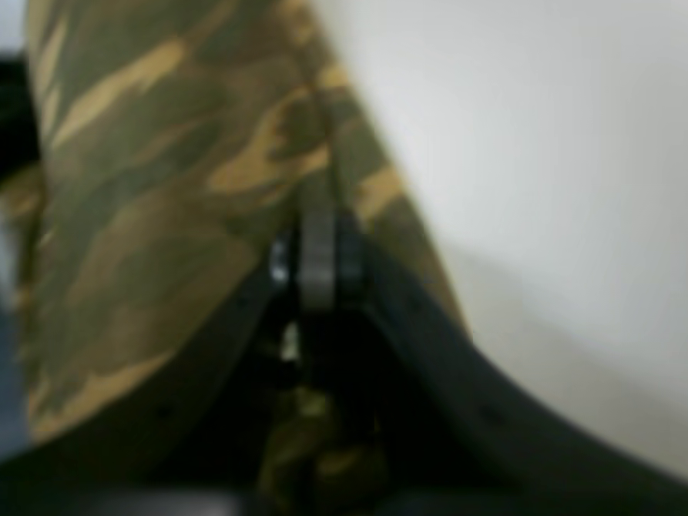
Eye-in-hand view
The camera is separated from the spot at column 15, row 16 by 31.6 cm.
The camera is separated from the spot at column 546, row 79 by 10.4 cm.
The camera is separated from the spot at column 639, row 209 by 9.4 cm.
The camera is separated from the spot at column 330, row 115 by 14.3 cm.
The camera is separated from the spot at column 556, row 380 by 10.6 cm.
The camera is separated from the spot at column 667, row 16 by 9.0 cm.
